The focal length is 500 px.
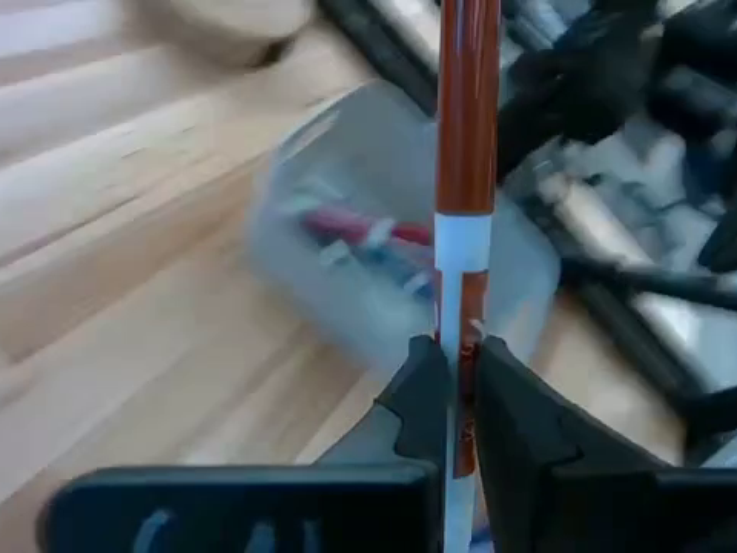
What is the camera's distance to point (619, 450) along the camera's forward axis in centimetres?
5.9

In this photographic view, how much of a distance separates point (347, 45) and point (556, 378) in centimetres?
37.0

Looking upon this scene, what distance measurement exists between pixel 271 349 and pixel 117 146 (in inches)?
6.20

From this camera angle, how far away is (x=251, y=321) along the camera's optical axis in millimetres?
318

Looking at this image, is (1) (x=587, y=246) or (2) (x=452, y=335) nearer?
(2) (x=452, y=335)

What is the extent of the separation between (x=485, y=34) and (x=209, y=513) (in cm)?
8.4

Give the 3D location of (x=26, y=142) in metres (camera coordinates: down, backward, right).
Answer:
(-0.075, -0.299, -0.191)

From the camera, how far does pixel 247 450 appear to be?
0.284m

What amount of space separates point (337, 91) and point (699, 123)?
30.1cm

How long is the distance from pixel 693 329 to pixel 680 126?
1.340 ft

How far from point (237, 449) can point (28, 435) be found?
0.312 ft

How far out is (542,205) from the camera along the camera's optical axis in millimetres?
497

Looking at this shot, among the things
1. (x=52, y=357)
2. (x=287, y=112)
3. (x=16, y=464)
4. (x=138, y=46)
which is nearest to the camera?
(x=16, y=464)

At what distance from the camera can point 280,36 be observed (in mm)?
394

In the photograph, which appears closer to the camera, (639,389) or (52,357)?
(52,357)

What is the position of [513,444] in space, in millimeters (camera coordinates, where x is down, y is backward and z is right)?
(23, -67, 20)

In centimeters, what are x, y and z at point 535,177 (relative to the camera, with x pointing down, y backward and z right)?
(-9.9, -48.1, 16.6)

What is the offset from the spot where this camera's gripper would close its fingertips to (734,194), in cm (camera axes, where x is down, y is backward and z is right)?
(-5.6, -9.2, 13.7)

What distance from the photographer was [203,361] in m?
0.294

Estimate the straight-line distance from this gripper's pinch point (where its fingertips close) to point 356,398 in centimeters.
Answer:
23.2

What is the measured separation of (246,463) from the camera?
281 millimetres

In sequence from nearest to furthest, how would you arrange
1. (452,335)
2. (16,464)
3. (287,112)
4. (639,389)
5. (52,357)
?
1. (452,335)
2. (16,464)
3. (52,357)
4. (287,112)
5. (639,389)

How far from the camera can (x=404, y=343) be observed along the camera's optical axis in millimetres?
315

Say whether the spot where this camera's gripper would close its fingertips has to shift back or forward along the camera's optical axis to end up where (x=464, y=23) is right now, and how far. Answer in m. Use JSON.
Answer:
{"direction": "back", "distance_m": 0.023}

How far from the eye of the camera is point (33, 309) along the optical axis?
0.265 metres

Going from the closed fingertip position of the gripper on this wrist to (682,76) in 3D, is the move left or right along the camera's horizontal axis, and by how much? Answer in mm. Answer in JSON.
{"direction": "right", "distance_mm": 134}

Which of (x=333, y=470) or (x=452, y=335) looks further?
(x=452, y=335)
